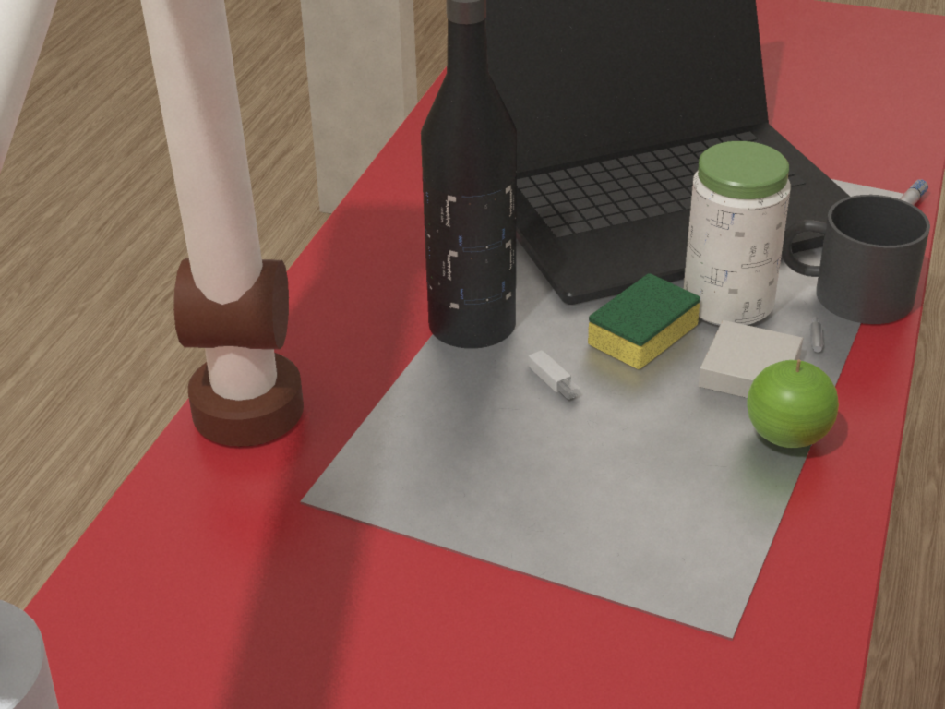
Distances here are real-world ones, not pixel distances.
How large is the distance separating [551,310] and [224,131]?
1.284 feet

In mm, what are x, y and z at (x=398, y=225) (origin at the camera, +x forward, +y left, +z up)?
(1384, 71, 123)

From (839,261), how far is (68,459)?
161.0cm

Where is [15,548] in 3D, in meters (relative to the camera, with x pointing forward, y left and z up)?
(2.292, 0.726, -0.308)

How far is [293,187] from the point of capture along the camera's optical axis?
3.163 m

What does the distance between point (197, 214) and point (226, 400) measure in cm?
17.2

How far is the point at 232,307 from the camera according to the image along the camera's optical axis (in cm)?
106.4

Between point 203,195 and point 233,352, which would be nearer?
point 203,195

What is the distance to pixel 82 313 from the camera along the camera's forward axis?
110.22 inches

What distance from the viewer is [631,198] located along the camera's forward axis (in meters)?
1.390

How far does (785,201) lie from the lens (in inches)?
46.46

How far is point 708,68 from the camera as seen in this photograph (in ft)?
4.832

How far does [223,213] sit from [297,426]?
21.1 centimetres

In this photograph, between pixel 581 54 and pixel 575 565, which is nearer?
pixel 575 565

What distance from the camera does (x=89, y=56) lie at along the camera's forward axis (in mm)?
3695

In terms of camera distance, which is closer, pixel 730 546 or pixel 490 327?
pixel 730 546

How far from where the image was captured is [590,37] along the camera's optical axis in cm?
142.7
